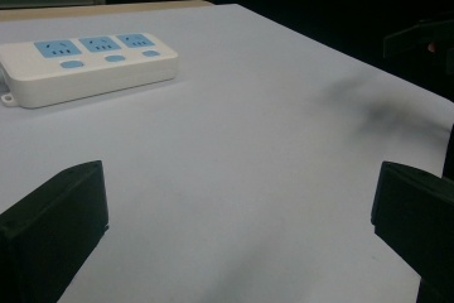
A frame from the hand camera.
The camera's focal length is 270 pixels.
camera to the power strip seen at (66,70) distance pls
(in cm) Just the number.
24.3

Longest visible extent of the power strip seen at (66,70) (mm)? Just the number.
163

